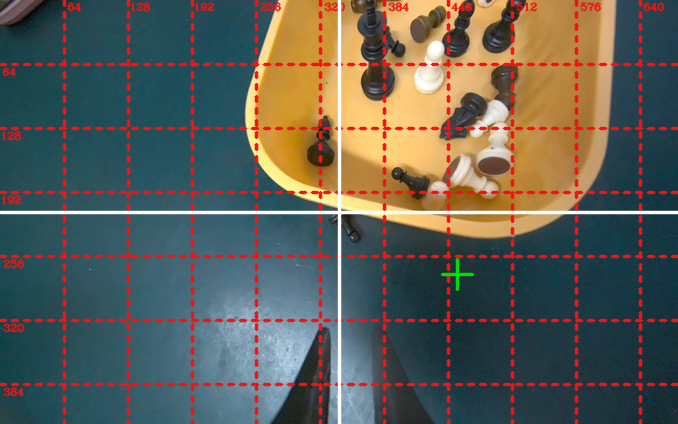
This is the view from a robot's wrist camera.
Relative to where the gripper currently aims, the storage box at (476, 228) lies 2.2 in right and 1.5 in up.
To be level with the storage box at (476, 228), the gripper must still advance 0.9 in.
